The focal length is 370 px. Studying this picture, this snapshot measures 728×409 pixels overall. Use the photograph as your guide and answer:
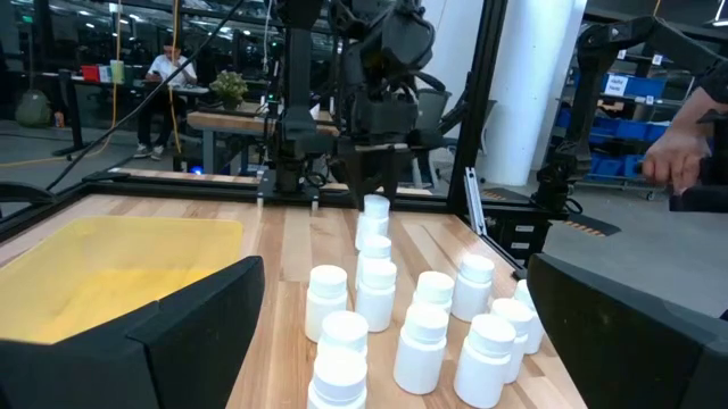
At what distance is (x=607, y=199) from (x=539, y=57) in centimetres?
191.1

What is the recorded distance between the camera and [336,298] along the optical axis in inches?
13.95

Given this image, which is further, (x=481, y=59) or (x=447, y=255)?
(x=481, y=59)

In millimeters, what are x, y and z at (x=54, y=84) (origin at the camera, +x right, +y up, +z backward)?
(-3382, 1335, -3938)

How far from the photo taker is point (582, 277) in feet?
0.281

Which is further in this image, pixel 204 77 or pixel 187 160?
pixel 204 77

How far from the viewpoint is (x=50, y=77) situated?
3913mm

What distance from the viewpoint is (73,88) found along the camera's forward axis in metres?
3.855

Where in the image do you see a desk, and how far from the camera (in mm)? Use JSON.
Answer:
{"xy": [193, 90], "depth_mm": 3418}

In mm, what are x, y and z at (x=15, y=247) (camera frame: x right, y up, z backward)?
(-465, -52, -482)

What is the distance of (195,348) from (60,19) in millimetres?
5162

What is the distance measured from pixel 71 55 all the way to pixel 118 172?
425.4cm

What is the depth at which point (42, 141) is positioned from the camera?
3.869 m

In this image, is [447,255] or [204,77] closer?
[447,255]

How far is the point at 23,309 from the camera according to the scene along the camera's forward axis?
34.8cm

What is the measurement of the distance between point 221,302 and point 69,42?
5102 mm

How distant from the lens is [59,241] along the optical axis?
392mm

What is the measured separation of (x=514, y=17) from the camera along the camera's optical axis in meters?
3.627
